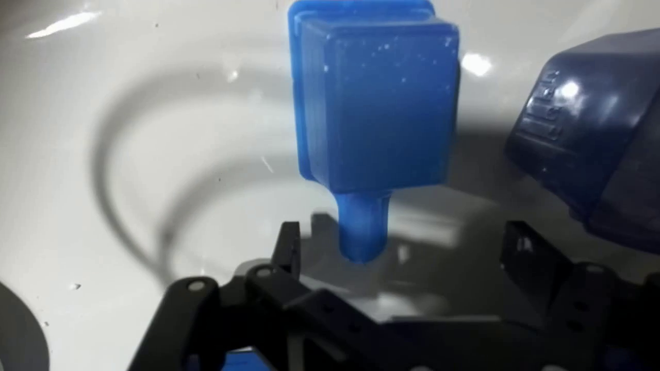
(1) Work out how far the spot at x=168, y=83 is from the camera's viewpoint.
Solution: 155 mm.
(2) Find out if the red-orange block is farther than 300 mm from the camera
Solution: I can't see the red-orange block here.
